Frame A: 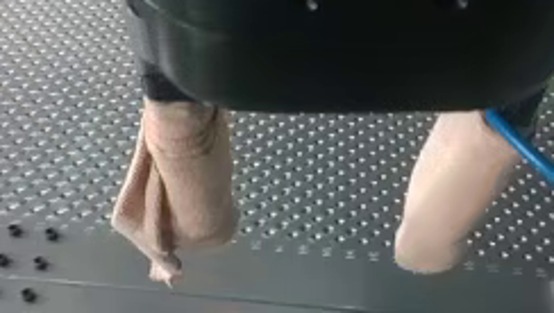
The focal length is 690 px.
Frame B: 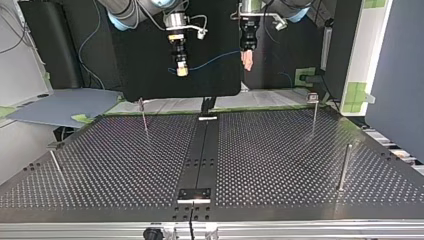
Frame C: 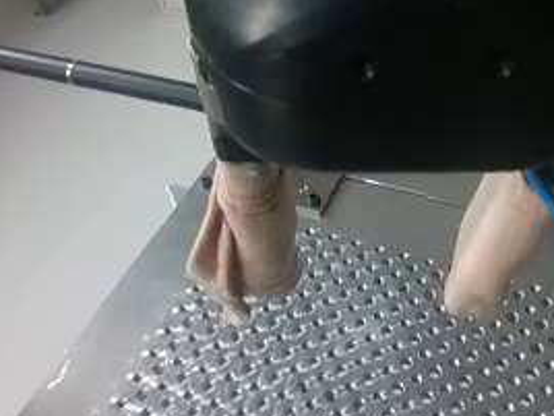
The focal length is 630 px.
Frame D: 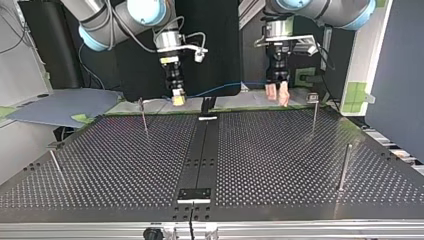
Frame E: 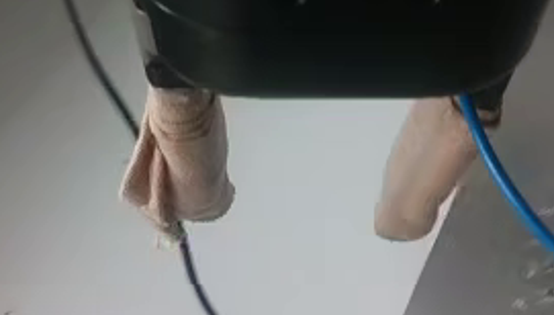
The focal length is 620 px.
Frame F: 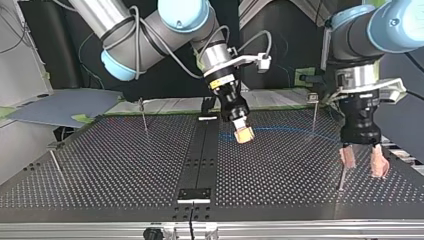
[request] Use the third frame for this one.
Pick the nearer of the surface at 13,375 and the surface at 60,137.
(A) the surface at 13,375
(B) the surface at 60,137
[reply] (A)
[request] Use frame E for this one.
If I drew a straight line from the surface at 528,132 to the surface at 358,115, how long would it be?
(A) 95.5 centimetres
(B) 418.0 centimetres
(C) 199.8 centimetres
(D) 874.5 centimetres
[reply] (A)
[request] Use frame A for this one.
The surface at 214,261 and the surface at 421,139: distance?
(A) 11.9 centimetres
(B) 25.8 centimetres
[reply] (B)
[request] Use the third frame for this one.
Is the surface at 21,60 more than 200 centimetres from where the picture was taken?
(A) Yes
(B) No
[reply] (B)
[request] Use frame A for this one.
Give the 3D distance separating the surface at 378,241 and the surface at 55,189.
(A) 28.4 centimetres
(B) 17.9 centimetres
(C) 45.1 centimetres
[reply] (A)
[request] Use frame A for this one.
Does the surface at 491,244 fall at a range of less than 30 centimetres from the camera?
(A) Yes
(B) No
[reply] (B)
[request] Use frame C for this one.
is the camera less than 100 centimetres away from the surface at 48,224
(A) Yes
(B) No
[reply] (B)
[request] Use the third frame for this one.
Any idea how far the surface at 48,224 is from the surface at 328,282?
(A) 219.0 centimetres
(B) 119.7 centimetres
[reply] (B)
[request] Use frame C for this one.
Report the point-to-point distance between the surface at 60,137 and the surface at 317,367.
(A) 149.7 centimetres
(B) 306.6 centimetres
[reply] (A)
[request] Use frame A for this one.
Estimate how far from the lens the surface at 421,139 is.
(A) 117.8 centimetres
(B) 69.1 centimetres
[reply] (B)
